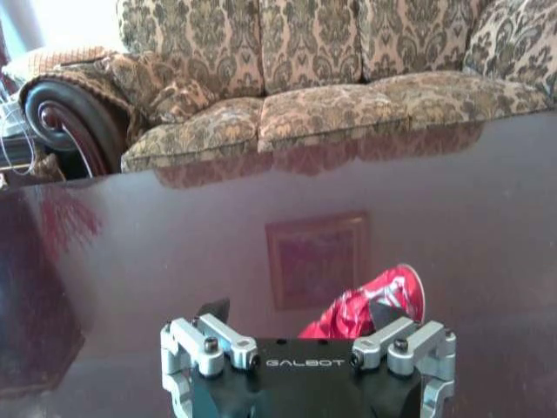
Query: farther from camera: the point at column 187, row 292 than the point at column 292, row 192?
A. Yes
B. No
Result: B
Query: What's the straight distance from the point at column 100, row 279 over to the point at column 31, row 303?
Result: 3 in.
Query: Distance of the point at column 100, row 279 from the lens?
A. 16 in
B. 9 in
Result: A
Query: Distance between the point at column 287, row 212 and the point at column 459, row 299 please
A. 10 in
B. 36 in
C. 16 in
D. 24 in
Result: A
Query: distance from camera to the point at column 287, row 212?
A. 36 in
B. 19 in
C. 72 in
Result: B
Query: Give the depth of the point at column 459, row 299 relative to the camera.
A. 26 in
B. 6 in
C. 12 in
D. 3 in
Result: C
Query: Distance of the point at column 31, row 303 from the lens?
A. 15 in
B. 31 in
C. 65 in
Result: A
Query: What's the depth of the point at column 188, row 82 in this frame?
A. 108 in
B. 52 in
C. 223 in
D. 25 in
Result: B
